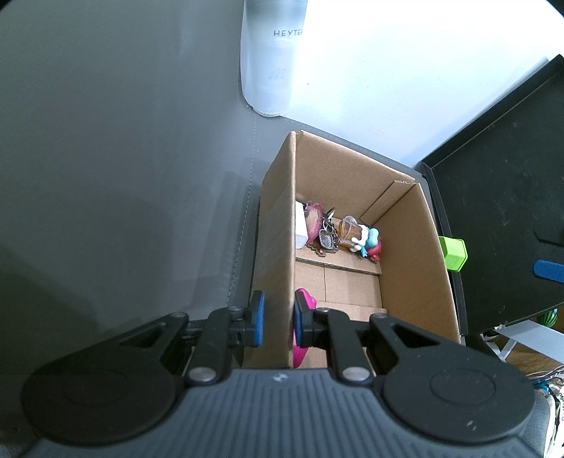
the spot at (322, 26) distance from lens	21.7 cm
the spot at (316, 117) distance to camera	33.6 cm
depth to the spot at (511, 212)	28.2 cm
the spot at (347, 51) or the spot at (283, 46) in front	the spot at (283, 46)
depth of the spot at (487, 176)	32.5 cm
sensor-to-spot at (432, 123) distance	33.2 cm
